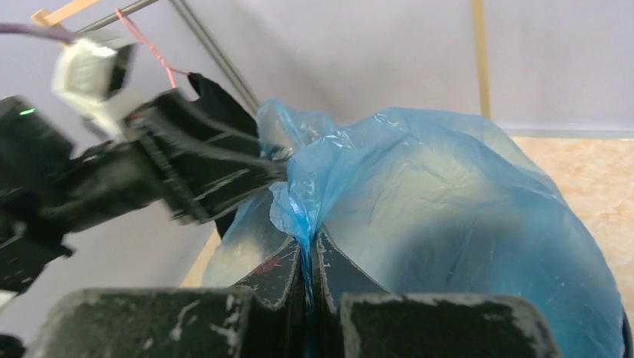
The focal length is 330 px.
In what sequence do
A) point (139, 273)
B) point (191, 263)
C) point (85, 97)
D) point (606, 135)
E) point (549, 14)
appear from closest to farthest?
point (85, 97)
point (549, 14)
point (606, 135)
point (139, 273)
point (191, 263)

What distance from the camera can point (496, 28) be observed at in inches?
23.55

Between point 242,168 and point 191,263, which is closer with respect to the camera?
point 242,168

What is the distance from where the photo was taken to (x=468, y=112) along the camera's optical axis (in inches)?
30.55

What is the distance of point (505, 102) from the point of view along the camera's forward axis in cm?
71.3

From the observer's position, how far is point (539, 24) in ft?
1.85

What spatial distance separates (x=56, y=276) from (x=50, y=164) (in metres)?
0.61

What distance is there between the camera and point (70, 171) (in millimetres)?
265

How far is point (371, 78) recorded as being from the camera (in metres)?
0.81

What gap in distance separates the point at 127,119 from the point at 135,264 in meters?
0.72

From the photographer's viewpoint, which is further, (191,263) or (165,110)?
(191,263)

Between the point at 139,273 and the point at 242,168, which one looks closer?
the point at 242,168

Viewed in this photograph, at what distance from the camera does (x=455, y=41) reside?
65.2 centimetres

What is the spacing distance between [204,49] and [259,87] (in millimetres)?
186

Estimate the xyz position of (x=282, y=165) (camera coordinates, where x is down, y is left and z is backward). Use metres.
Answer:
(-0.011, 0.029, -0.281)

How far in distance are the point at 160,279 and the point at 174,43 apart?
63.3cm

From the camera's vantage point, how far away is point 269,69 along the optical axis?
0.95 m

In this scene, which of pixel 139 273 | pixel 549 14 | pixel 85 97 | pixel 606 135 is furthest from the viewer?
pixel 139 273

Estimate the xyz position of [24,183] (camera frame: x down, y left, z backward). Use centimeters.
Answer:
(0.3, 22.0, -24.6)

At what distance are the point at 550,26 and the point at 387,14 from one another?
0.952 ft

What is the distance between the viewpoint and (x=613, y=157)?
61.0 centimetres

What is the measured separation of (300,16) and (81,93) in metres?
0.63

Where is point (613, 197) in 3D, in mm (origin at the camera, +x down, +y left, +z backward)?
(33, -521, -570)
